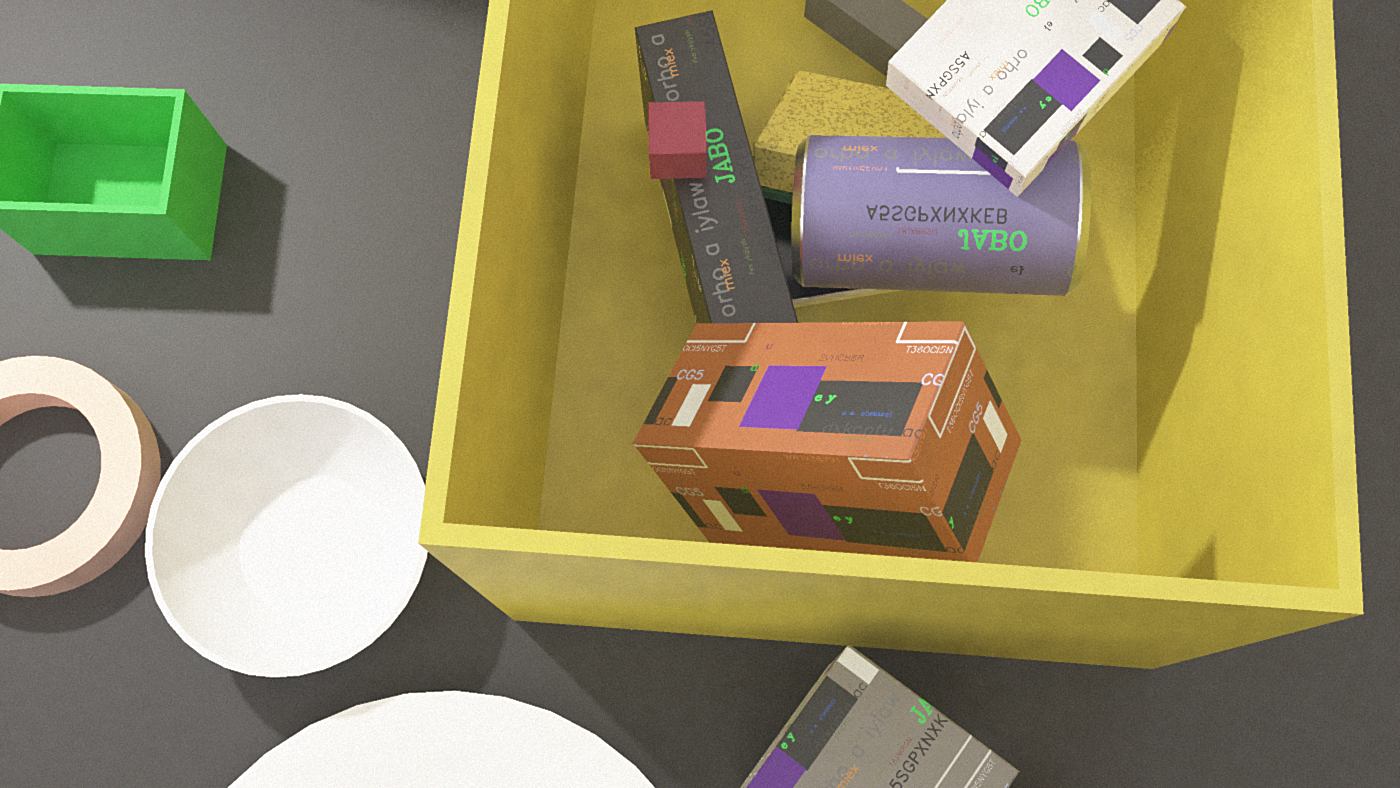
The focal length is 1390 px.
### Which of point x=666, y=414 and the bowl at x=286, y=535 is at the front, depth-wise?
Point x=666, y=414

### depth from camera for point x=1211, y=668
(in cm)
Around 64.9 centimeters

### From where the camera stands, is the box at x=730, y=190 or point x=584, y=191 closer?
The box at x=730, y=190

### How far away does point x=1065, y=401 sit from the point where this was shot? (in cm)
Around 68.1 centimeters

